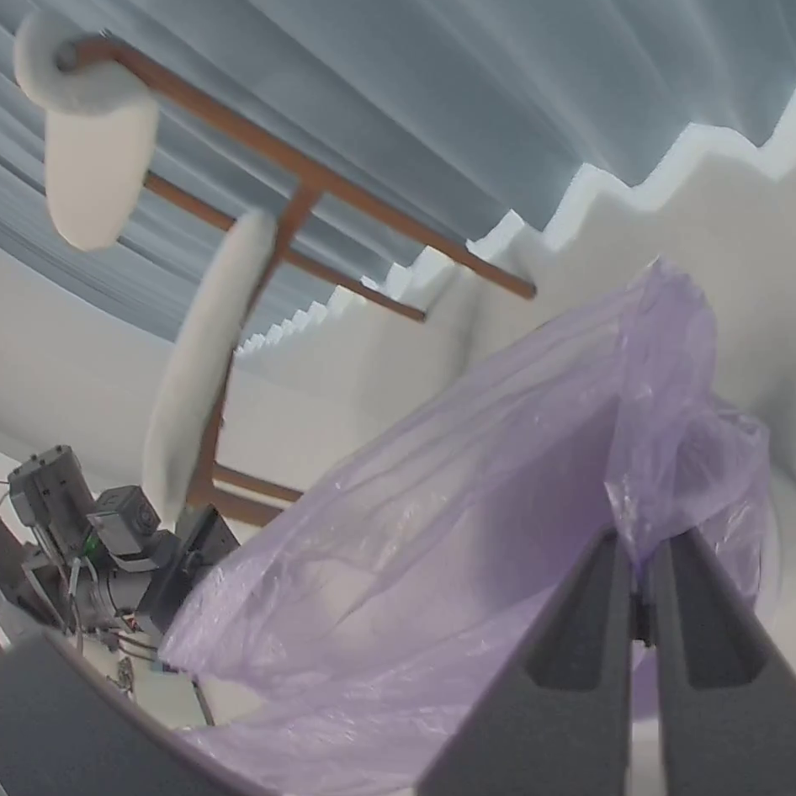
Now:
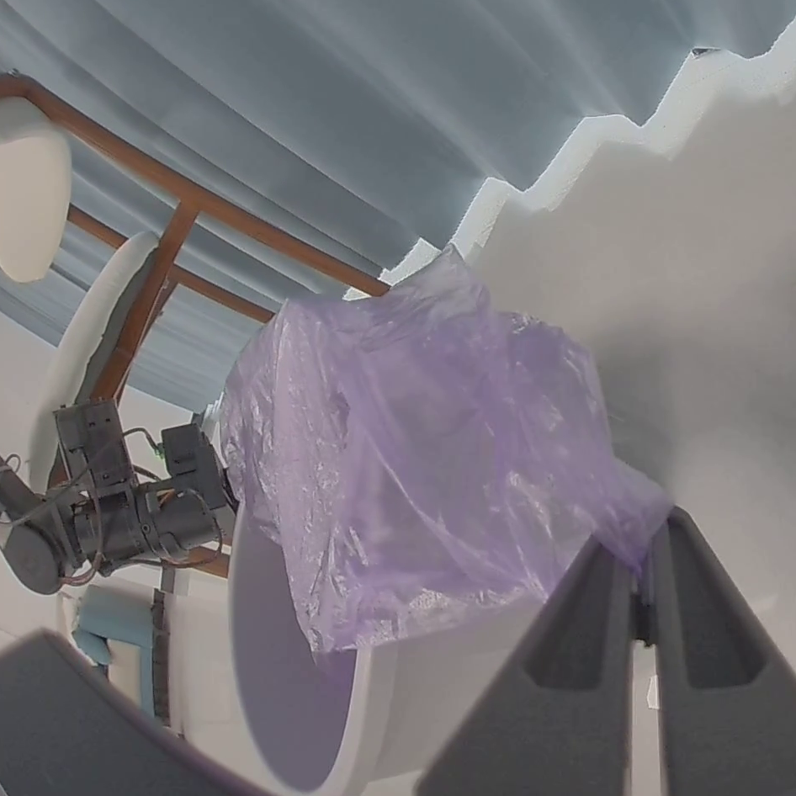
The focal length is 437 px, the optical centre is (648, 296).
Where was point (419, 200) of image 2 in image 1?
[522, 183]
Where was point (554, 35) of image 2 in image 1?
[698, 61]
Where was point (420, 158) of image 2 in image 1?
[527, 144]
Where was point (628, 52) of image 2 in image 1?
[758, 83]
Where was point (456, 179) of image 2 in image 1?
[557, 166]
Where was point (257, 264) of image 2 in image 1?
[323, 225]
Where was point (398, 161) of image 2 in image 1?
[507, 146]
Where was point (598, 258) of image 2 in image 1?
[720, 266]
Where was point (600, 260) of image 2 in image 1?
[722, 268]
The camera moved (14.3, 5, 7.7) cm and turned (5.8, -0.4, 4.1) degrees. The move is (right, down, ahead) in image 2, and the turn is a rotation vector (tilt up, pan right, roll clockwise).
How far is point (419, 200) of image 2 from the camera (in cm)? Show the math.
Same point in image 1: (522, 183)
Lens distortion: too large to triangulate
Depth by eye ≈ 61.5 cm
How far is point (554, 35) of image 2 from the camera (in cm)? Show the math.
Same point in image 1: (698, 61)
Lens distortion: too large to triangulate
Depth by eye ≈ 41.9 cm
